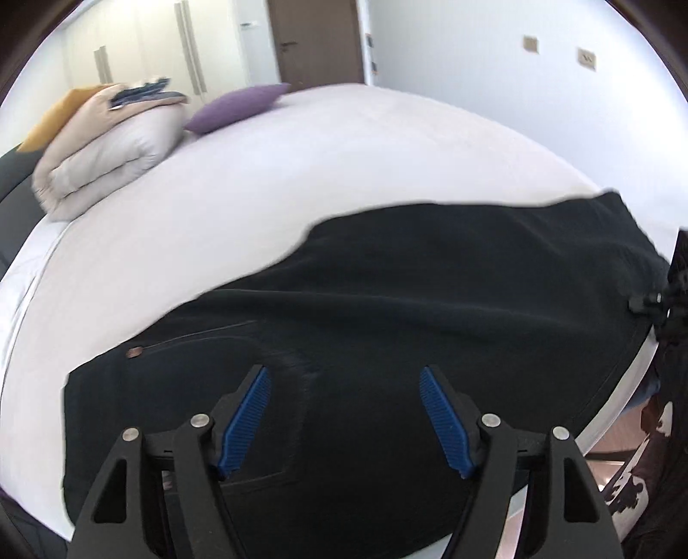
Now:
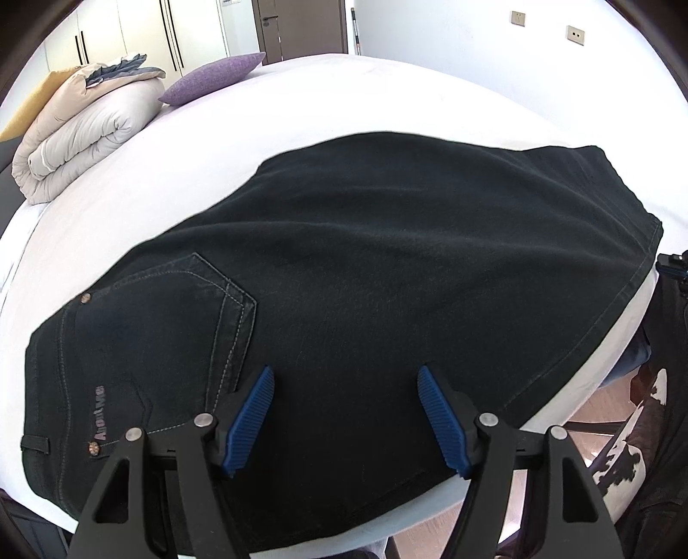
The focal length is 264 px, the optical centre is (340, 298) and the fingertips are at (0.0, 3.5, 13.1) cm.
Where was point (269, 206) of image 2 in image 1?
[322, 276]
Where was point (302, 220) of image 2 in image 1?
[358, 293]
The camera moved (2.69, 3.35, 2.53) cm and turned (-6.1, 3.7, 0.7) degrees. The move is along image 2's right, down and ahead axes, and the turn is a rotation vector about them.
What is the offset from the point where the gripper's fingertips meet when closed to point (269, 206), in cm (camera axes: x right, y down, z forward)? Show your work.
Match in image 1: (322, 276)
Lens distortion: too large to triangulate
Depth by eye ≈ 16.0 cm
Right of the camera ≈ -4.6 cm
Down from the camera ≈ -6.0 cm
From the fingertips = (right, down, depth) - fingertips = (-4.6, -6.0, 16.0) - (0.0, 3.5, 13.1) = (-4.6, -9.5, 2.9) cm
Is that point where the fingertips would close? no
